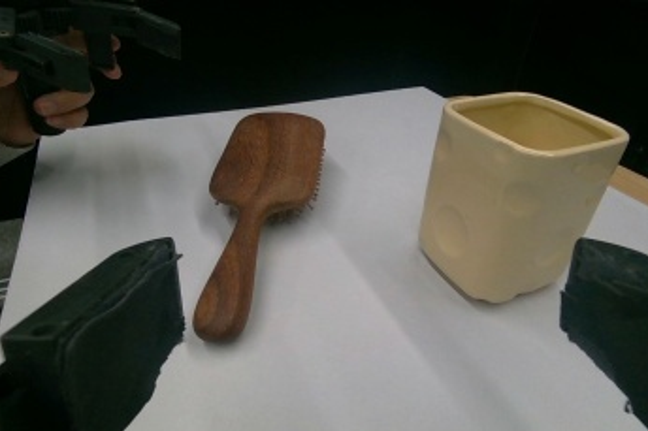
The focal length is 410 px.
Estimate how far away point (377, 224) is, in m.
0.332
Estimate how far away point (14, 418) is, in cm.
5.5
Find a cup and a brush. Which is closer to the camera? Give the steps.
Cup: at (513, 198), depth ~ 21.2 cm
Brush: at (262, 177), depth ~ 30.6 cm
Compare the depths: 21.2 < 30.6
Answer: cup
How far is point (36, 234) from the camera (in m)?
0.305
